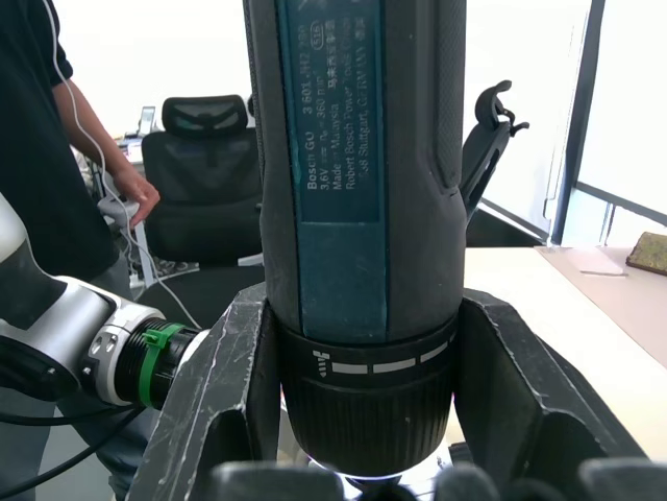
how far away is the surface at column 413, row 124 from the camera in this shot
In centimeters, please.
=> 6.0 cm.
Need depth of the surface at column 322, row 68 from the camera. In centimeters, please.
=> 5.9 cm.
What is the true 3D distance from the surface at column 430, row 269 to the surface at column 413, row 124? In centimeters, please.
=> 2.3 cm.
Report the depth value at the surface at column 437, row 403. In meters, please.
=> 0.080 m.
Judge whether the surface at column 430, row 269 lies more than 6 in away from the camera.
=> No.
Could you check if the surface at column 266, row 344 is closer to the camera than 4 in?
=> Yes.
